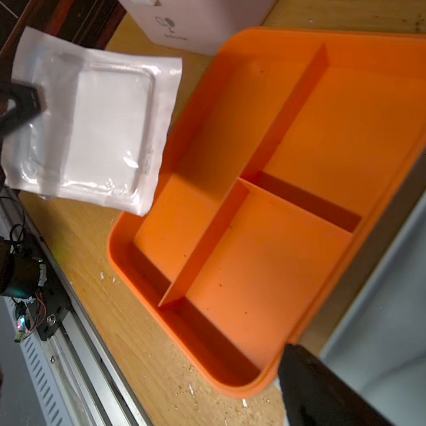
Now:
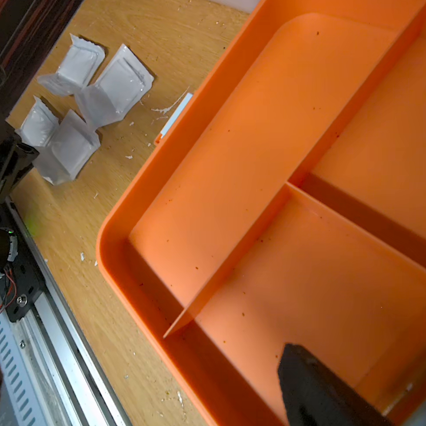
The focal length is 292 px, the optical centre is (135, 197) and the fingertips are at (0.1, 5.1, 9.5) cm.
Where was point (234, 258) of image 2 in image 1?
[209, 242]
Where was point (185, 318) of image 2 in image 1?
[175, 292]
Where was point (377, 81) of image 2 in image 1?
[299, 99]
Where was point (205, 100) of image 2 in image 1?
[183, 126]
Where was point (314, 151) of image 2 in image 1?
[257, 154]
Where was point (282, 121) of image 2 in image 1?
[239, 136]
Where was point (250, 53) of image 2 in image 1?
[213, 90]
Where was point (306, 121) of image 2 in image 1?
[255, 134]
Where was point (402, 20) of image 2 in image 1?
[313, 57]
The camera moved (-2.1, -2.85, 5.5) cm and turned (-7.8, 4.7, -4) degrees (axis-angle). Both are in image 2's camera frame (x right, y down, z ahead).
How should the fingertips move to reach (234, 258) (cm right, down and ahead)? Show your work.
Same point in image 1: (209, 242)
Lens distortion: small
With the camera's turn undone = (209, 242) rotated by (7.8, -4.7, 4) degrees = (181, 206)
Shift in x = 181 − 234 = -53 px
Pixels from centre = 181 − 135 = 46 px
Depth = (focal length × move right − pixels from centre × move ahead) / shift = (292 × (-2.1) − 46 × 5.5) / (-53) = (-613.2 − 253) / (-53) = -866.2 / (-53) = 16.3 cm
Right of the camera ≈ 5.5 cm
Down from the camera ≈ 3.2 cm
Offset = (right, down, depth) − fingertips = (5.5, 3.2, 16.3) − (0.1, 5.1, 9.5) = (5.4, -1.9, 6.8) cm
Would closing now pinch that exact spot? no
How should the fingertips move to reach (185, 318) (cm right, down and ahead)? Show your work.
Same point in image 1: (175, 292)
Lens distortion: small
With the camera's turn undone = (175, 292) rotated by (7.8, -4.7, 4) degrees = (145, 251)
Shift in y = 251 − 318 = -67 px
Pixels from centre = 251 − 197 = 54 px
Depth = (focal length × move down − pixels from centre × move ahead) / shift = (292 × (-2.85) − 54 × 5.5) / (-67) = (-832.2 − 297) / (-67) = -1129.2 / (-67) = 16.9 cm
Right of the camera ≈ 2.9 cm
Down from the camera ≈ 6.6 cm
Offset = (right, down, depth) − fingertips = (2.9, 6.6, 16.9) − (0.1, 5.1, 9.5) = (2.8, 1.5, 7.4) cm
Would closing now pinch that exact spot? no
